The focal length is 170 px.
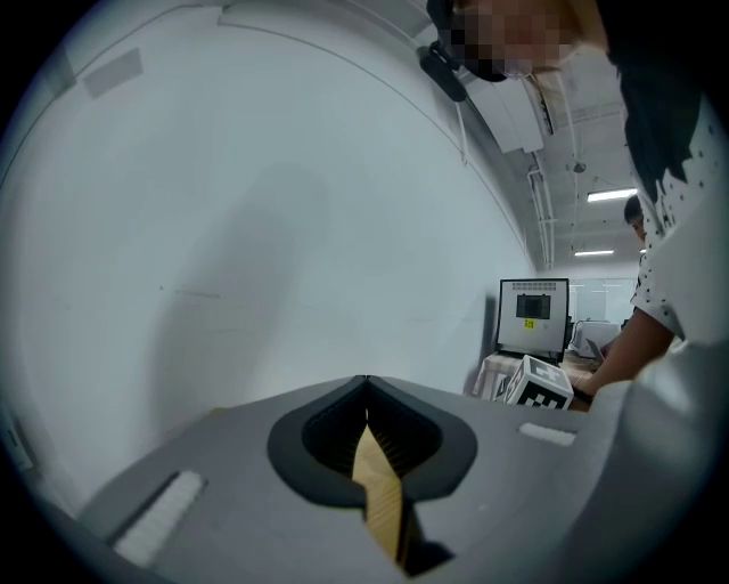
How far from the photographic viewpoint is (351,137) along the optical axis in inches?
18.27

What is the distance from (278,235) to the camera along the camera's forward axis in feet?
1.20

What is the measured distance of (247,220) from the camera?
32.6 cm

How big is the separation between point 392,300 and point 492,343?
1196 mm

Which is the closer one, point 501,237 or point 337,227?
point 337,227

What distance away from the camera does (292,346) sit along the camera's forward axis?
379 mm

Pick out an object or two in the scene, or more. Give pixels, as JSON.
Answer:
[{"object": "monitor", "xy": [533, 317]}]

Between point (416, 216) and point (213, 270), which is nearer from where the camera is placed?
point (213, 270)

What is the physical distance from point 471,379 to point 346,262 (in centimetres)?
110.7

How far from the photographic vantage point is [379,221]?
524 millimetres

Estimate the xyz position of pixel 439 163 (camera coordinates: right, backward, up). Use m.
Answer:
(0.396, -0.748, 0.667)

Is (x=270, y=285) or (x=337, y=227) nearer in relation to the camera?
(x=270, y=285)

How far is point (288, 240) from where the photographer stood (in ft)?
1.24

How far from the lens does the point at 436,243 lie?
0.69 m

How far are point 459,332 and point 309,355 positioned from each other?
75.6 cm

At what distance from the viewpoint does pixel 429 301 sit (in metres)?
0.66

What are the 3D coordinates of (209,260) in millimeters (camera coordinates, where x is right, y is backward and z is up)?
(-323, -285, 61)

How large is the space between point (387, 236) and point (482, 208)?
1053 mm
